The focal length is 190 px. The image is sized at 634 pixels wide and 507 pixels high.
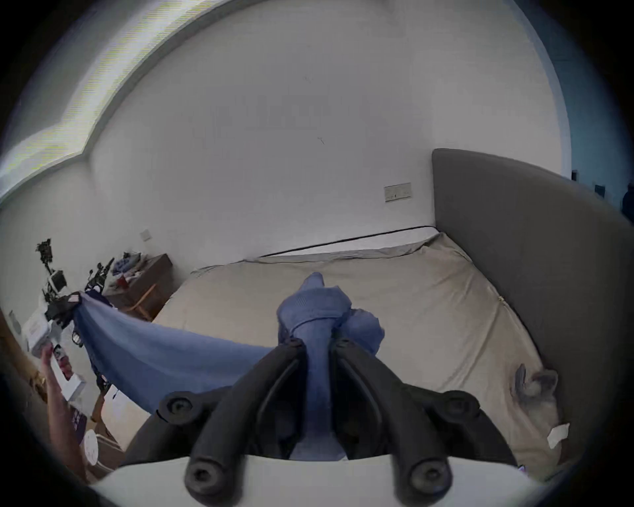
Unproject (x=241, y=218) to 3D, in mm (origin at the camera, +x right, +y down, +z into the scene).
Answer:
(-522, -245, 1222)

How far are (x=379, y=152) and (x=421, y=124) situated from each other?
0.329 metres

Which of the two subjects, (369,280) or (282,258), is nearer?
(369,280)

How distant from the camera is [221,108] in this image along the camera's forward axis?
32.66 inches

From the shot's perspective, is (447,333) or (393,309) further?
(393,309)

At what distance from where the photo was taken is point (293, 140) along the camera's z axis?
0.945m

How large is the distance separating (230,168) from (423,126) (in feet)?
3.985

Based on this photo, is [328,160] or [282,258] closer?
[328,160]

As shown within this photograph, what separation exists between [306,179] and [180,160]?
94.5 cm

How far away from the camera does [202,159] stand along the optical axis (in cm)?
100.4

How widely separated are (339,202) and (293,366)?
112.5 centimetres

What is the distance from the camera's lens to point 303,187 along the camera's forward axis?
108.9 cm

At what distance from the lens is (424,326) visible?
1.818 ft

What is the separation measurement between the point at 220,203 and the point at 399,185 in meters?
1.186

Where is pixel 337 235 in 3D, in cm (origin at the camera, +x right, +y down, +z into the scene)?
(13.7, -12.6, 124.6)

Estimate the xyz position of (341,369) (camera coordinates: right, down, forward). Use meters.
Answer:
(0.011, 0.053, 0.075)

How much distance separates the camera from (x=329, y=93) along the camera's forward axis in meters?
0.785

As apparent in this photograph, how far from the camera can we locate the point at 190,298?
109.5cm

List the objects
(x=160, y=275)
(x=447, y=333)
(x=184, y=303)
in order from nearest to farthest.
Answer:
(x=447, y=333) < (x=184, y=303) < (x=160, y=275)

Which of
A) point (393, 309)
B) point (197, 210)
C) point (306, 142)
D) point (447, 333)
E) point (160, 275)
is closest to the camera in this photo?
point (447, 333)

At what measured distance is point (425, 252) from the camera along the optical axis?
0.892 meters

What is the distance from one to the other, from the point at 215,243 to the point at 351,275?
1079mm

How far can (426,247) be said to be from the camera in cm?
92.0
